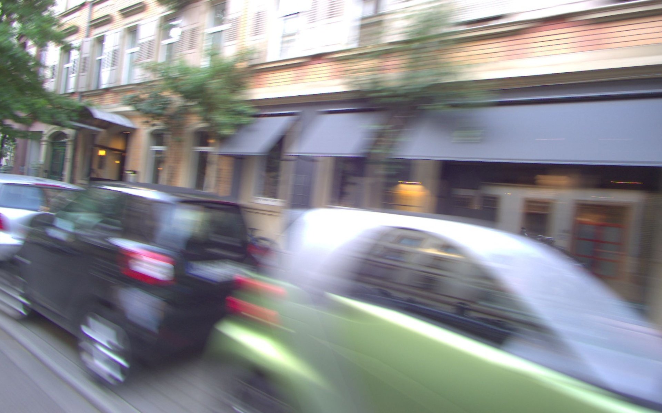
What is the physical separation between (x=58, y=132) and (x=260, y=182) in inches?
460

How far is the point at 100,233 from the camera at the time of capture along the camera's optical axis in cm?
278

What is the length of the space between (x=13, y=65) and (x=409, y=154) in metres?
10.2

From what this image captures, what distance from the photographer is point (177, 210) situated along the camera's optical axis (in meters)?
2.79

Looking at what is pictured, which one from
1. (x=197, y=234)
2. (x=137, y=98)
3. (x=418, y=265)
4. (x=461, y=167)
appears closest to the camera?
(x=418, y=265)

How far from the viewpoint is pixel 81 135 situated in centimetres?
1326

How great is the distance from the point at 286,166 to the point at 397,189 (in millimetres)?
2788

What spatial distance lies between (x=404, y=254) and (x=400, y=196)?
4.20m

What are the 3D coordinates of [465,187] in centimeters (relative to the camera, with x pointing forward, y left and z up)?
(640, -251, 51)

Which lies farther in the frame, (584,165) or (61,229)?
(584,165)

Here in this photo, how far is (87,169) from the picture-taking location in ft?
43.9

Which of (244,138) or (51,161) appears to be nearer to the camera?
(244,138)

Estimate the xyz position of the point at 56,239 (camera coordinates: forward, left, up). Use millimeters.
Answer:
(3129, 2540, -209)

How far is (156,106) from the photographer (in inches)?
360

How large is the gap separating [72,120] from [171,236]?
11154mm

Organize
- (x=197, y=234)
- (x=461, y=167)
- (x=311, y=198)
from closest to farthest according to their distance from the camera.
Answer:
(x=197, y=234) → (x=461, y=167) → (x=311, y=198)

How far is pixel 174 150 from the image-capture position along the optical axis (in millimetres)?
10063

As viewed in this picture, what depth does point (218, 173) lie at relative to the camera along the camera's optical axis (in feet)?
29.3

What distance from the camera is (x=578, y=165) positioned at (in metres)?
4.17

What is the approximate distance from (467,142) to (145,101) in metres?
8.86

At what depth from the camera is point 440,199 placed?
21.7ft

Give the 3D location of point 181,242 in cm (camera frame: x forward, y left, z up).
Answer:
(279, 124, -21)

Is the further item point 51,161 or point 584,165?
point 51,161
